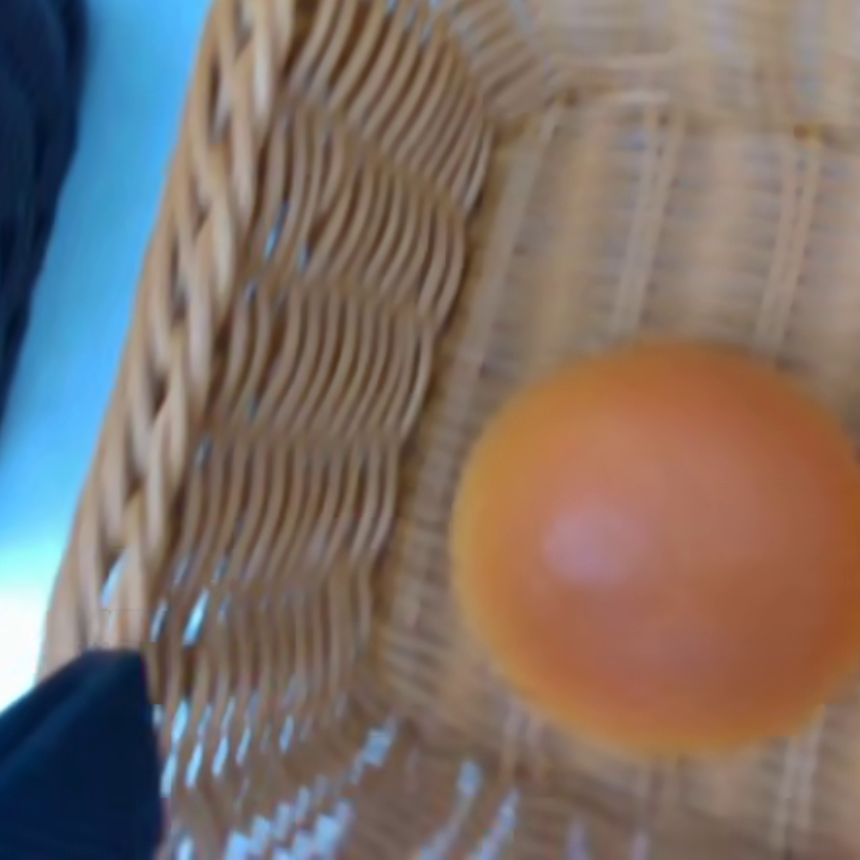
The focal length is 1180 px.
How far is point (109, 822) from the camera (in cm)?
10.9
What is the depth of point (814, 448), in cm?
18.1
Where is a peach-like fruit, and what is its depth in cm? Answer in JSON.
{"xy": [668, 547], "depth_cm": 17.7}
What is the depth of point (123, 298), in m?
0.247
